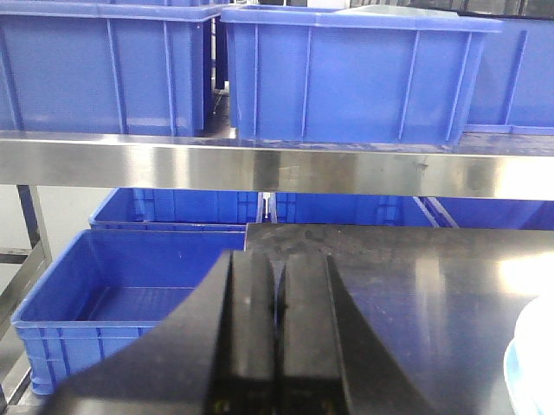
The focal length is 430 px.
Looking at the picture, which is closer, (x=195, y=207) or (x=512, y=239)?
(x=512, y=239)

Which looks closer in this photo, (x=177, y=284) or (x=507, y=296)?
(x=507, y=296)

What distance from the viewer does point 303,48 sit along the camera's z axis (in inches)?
21.20

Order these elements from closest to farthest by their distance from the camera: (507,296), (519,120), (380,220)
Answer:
(507,296) < (519,120) < (380,220)

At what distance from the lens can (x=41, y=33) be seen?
0.510m

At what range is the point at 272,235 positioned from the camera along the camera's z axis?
53.5 cm

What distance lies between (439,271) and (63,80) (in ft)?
1.655

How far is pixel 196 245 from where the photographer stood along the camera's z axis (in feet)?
3.348

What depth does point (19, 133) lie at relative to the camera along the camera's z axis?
1.780ft

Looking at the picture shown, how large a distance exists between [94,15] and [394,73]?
0.370 metres

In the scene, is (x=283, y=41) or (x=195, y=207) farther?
(x=195, y=207)

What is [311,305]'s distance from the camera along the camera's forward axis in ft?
0.303

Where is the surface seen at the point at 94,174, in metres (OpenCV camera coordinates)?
(-0.213, -0.019, 0.535)

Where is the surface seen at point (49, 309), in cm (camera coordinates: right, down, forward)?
(-41.7, 23.2, 83.1)

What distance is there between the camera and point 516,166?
1.741 feet

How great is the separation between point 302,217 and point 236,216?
216mm

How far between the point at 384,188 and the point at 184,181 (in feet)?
0.836

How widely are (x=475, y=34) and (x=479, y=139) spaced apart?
16.2cm

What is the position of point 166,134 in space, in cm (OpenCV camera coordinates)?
(-13.2, -7.3, 56.9)

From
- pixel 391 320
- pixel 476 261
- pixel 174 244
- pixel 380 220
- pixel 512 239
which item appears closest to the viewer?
pixel 391 320

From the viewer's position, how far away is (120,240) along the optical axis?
39.89 inches

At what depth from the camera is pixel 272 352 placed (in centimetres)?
8.3

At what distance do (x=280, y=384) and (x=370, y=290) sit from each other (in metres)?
0.386
